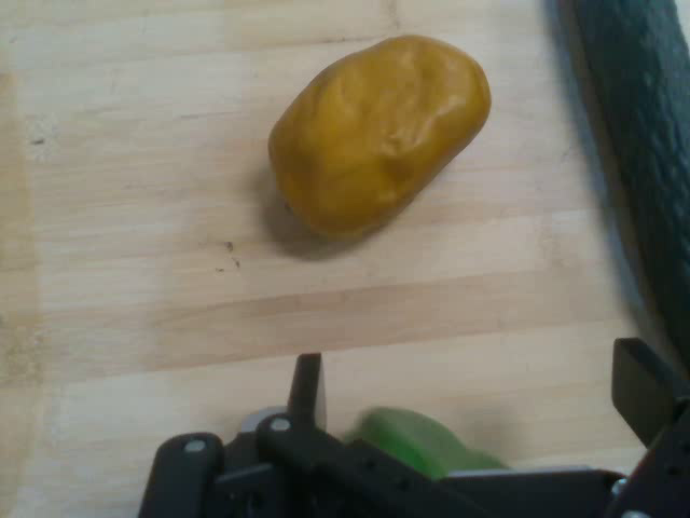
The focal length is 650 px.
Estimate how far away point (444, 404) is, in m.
0.252
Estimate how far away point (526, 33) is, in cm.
30.5
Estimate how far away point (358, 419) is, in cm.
24.9
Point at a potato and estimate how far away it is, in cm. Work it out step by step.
Location: (378, 130)
Opposite edges: (291, 211), (455, 47)
Size in the image = sqrt((455 - 291)^2 + (211 - 47)^2) = 232 px
True size ≈ 8.7 cm
Distance = focal length * true size / size in the image = 650 * 8.7 / 232 = 24.4 cm
